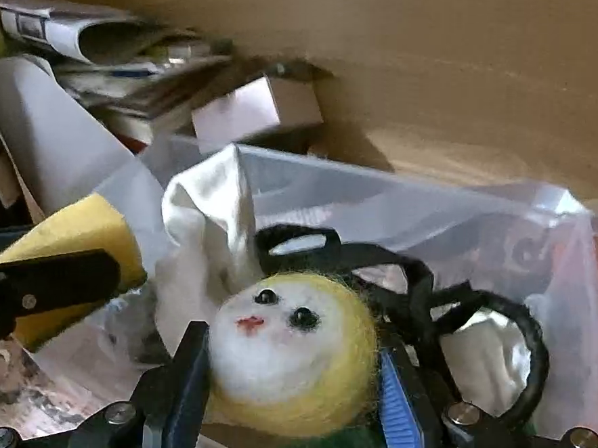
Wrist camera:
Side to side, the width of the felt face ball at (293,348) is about 42 mm.
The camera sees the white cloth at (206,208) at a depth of 162 mm.
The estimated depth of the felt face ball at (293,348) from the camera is 97 mm.
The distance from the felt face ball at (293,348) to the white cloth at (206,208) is 83 mm.
